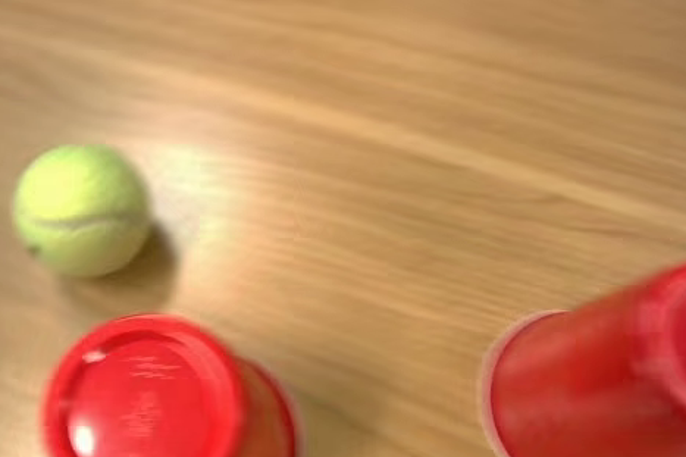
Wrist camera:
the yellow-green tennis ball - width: 6.1 cm
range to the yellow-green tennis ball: 25.5 cm
